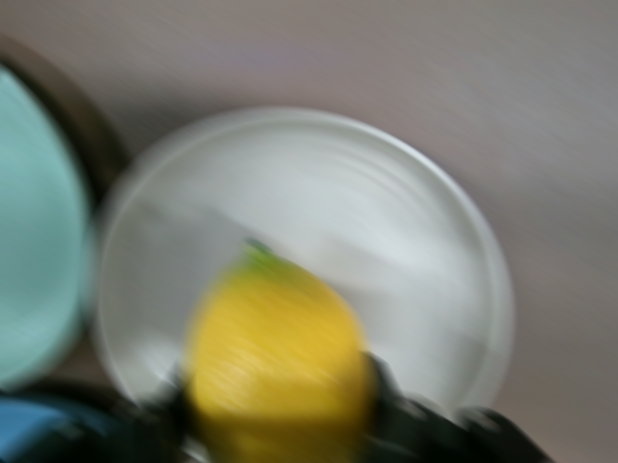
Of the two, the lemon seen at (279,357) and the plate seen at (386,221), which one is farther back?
plate
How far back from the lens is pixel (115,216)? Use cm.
18.1
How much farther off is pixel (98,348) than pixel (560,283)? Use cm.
3.9
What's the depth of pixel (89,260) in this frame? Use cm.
19.5
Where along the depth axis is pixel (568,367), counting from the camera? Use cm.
20.8
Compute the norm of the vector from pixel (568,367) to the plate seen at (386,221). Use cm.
13.7
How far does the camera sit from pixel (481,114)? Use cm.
17.5
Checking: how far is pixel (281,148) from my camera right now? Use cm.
17.3
